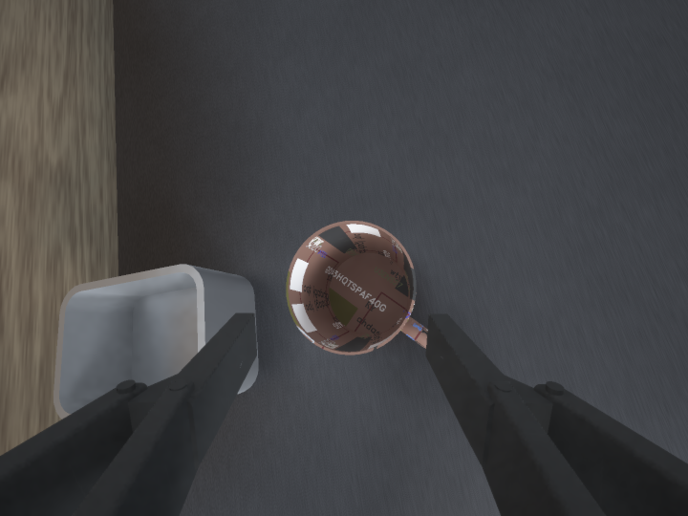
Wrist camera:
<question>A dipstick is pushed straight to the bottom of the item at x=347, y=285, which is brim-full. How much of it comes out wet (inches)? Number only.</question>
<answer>2.8</answer>
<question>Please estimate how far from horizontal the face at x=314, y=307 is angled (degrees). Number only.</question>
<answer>83</answer>
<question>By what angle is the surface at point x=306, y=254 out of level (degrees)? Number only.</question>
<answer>87</answer>
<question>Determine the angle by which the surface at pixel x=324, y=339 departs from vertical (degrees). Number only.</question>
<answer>4</answer>
